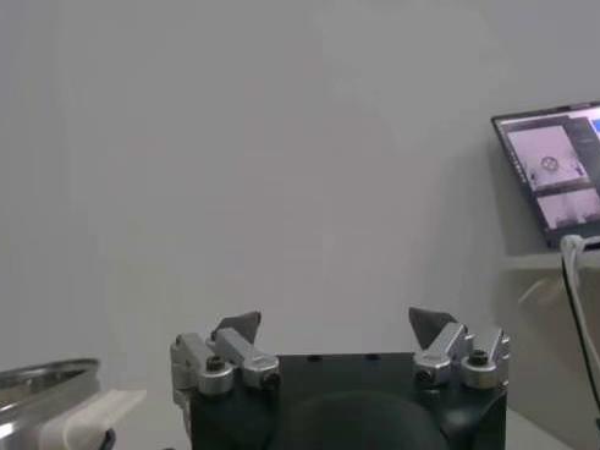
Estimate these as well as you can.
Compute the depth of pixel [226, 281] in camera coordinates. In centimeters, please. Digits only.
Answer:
65.7
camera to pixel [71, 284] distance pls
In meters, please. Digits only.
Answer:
0.645
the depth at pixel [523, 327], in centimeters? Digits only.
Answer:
68.6
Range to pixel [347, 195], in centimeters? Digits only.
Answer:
68.9
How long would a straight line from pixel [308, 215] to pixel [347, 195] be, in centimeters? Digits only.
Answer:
7.7
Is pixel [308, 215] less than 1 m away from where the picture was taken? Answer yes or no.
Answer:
yes
